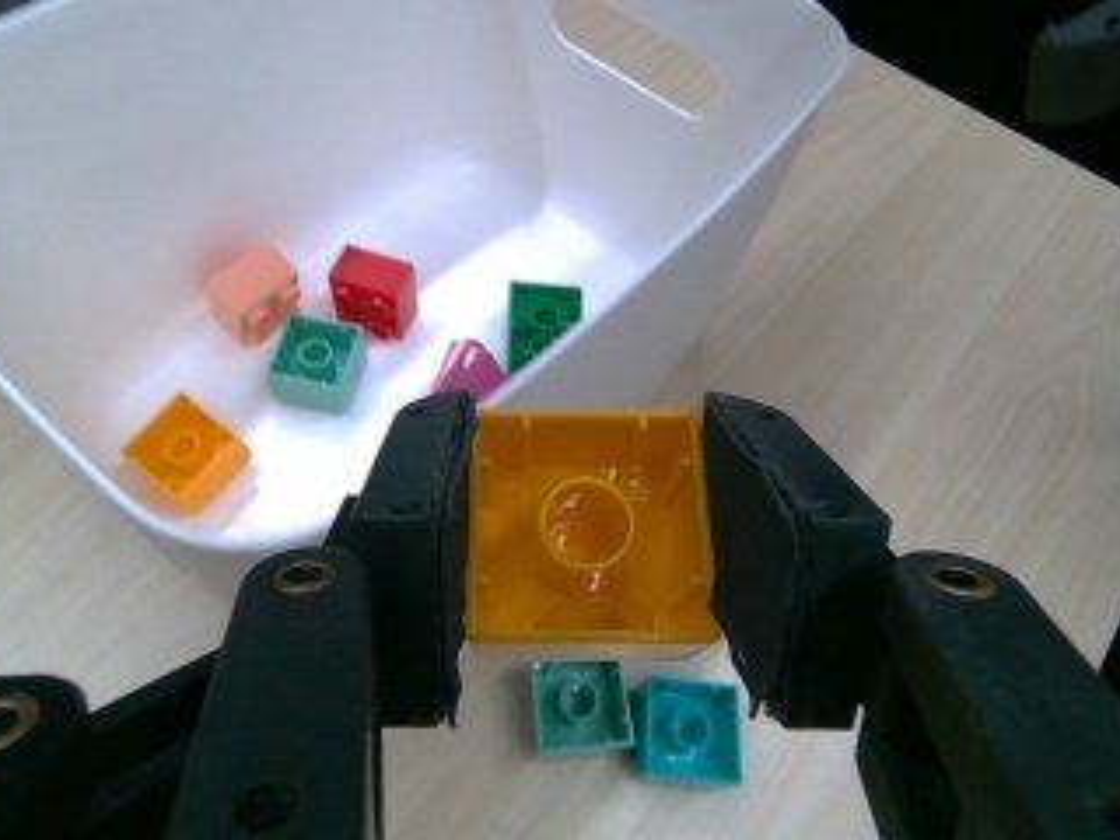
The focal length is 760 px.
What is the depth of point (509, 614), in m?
0.091
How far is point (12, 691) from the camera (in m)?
0.058
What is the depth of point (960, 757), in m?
0.054
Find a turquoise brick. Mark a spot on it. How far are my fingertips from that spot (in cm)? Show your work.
Where the fingertips would meet: at (593, 463), depth ≈ 11.2 cm
Turquoise brick: at (316, 369), depth ≈ 30.4 cm
Ahead = object depth - fingertip depth = 30.4 - 11.2 = 19.2 cm
Right of the fingertips ≈ -9.3 cm
Down from the fingertips ≈ -2.6 cm
Total distance = sqrt(ahead^2 + right^2 + down^2) = sqrt(19.2^2 + (-9.3)^2 + (-2.6)^2) = 21.5 cm
